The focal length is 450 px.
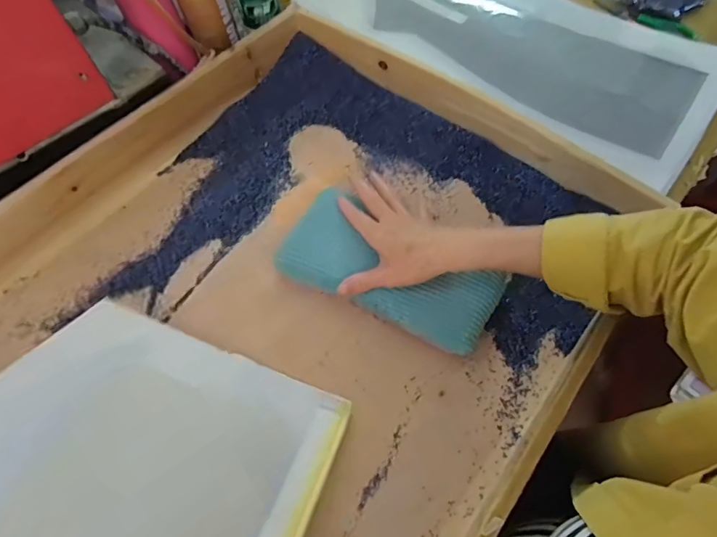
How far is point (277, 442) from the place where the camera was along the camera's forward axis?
16.49 inches

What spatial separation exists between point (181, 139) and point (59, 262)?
221mm

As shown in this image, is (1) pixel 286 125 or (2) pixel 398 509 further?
(1) pixel 286 125

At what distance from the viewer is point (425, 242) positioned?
1.489 ft

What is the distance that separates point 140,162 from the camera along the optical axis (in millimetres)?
623

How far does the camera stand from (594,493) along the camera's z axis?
30.6 cm

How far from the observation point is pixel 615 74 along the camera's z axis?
61.1cm

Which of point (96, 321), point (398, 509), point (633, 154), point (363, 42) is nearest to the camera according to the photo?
point (398, 509)

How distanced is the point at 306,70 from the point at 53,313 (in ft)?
1.56

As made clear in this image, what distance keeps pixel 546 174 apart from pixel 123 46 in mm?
589

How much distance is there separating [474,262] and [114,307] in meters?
0.36

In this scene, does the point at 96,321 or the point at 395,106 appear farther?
the point at 395,106

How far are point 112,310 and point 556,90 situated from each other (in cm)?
64.2

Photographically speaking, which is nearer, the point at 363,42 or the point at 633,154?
the point at 633,154

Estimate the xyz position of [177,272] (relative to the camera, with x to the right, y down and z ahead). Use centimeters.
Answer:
(-21.7, 0.5, 55.8)

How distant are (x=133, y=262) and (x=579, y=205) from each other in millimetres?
563

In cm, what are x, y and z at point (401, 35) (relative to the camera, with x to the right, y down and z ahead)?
(6.7, -35.8, 69.2)

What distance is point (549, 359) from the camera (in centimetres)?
47.5

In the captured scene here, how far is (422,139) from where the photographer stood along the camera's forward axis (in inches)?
24.78

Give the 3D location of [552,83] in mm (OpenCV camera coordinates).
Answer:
(285, -271, 648)

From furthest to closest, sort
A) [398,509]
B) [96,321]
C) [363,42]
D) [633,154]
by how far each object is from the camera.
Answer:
[363,42] → [633,154] → [96,321] → [398,509]

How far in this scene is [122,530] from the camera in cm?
43.2

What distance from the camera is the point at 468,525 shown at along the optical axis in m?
0.40
